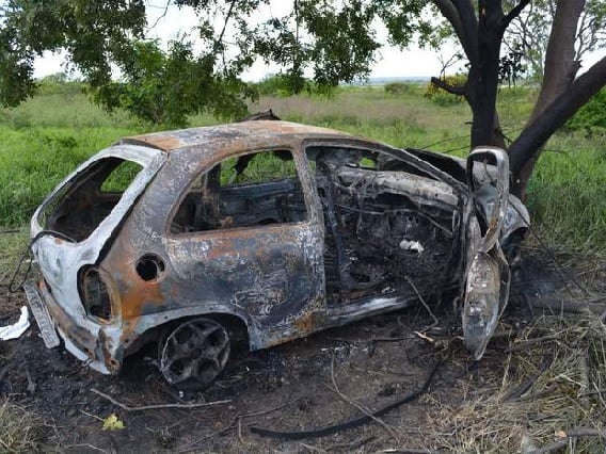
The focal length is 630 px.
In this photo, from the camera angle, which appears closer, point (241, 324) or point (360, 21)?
point (241, 324)

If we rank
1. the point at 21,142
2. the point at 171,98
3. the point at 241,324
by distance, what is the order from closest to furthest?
the point at 241,324
the point at 171,98
the point at 21,142

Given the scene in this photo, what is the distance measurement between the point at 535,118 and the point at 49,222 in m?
5.04

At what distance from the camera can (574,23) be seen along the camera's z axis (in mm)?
6998

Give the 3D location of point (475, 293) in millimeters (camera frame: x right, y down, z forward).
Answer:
(1095, 424, 3982)

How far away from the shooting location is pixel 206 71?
8.12 meters

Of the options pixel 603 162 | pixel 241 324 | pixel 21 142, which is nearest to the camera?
pixel 241 324

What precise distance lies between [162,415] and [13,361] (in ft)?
4.36

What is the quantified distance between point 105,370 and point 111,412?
32 centimetres

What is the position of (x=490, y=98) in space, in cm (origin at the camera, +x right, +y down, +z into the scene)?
(202, -139, 677)

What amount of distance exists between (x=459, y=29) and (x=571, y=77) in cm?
137

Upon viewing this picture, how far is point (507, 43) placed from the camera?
7.63 meters

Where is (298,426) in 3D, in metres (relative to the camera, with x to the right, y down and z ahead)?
(-0.03, 1.19, 3.71)

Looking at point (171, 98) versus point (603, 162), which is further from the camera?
point (603, 162)

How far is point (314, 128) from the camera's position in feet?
15.5

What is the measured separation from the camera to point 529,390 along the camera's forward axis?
3889 mm

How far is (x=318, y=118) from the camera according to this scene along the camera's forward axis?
1799 cm

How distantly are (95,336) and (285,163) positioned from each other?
534 centimetres

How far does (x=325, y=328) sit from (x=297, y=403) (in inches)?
23.8

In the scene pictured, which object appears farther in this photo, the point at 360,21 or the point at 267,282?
the point at 360,21

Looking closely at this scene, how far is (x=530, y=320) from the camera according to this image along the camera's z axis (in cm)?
486

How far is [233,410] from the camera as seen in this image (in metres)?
3.86

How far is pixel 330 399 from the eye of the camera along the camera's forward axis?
157 inches
